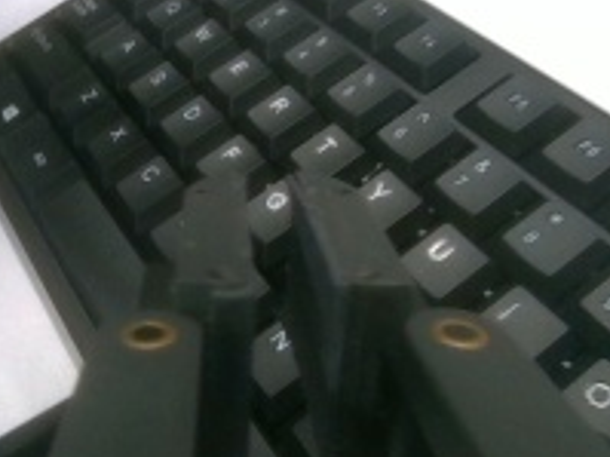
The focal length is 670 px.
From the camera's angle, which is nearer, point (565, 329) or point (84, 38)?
point (565, 329)

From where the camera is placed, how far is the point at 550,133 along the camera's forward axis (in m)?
0.157

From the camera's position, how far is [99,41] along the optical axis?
196mm

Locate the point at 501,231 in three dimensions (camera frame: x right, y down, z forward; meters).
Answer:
(0.040, 0.000, 0.147)

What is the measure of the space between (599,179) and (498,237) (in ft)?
0.080

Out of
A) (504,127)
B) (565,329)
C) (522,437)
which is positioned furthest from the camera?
(504,127)

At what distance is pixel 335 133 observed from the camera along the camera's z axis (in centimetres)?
16.4

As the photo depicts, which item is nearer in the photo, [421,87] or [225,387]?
[225,387]

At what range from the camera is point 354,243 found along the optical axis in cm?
8.3

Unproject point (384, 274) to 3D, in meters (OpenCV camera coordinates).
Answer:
(0.008, 0.005, 0.077)

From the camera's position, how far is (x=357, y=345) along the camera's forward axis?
77 mm

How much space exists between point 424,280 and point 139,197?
0.231 feet

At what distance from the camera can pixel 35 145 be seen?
17.8 centimetres

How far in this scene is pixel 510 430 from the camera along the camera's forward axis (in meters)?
0.059

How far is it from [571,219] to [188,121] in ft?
0.303

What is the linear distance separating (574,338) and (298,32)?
10.6 cm

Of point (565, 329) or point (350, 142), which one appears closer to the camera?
point (565, 329)

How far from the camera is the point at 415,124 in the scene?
16.2cm

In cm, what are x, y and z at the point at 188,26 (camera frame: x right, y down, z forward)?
(-3.5, -6.1, 19.4)

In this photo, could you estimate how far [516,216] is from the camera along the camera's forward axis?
0.148 m

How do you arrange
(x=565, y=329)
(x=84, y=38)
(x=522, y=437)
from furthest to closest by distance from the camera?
(x=84, y=38), (x=565, y=329), (x=522, y=437)
